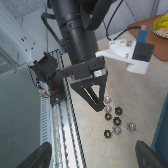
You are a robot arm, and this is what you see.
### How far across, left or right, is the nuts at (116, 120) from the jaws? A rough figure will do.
Probably 0.07 m right.

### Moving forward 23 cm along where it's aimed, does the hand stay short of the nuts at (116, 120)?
no

